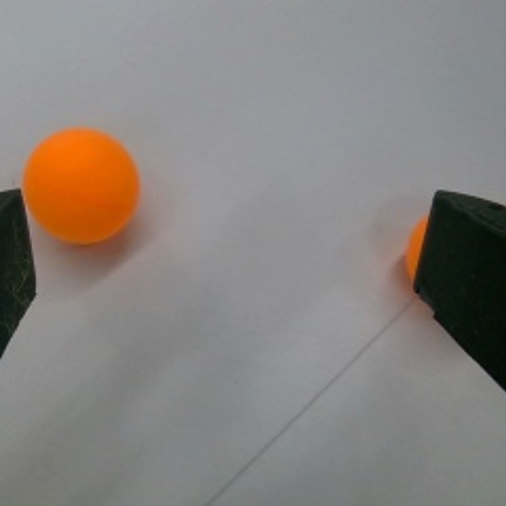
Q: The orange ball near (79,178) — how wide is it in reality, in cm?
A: Approx. 3.8 centimetres
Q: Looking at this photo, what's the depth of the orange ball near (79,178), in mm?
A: Approx. 146 millimetres
